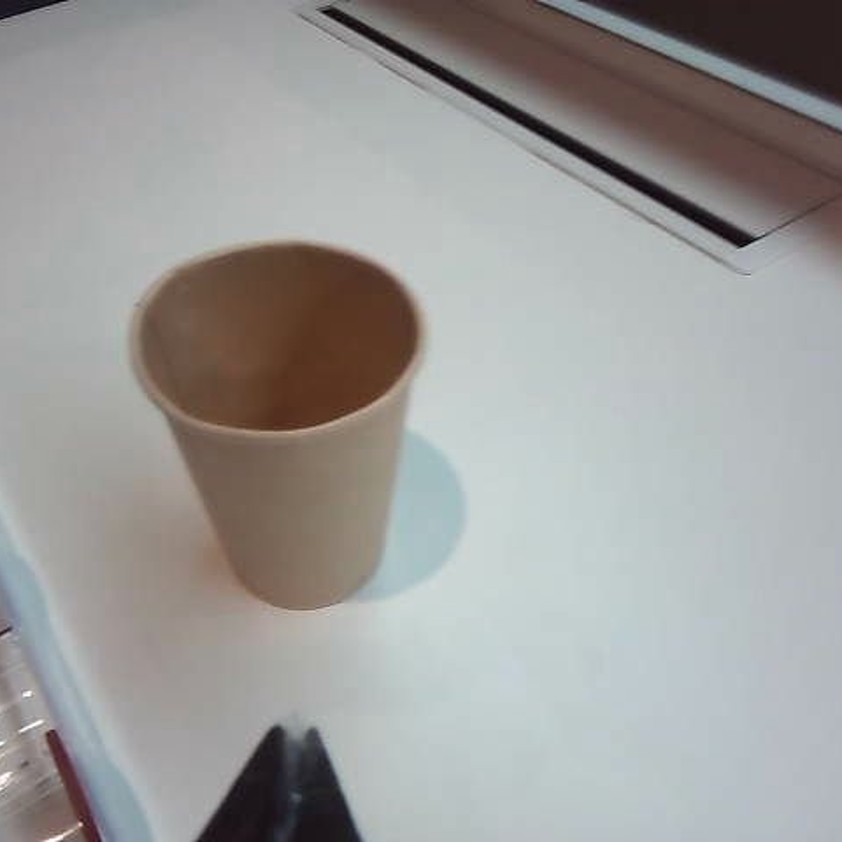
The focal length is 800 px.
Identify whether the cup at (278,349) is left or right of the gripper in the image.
The answer is left.
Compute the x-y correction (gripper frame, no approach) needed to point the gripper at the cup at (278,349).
Move 2 centimetres left and 3 centimetres down.
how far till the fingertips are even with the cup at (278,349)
Around 15 centimetres forward.
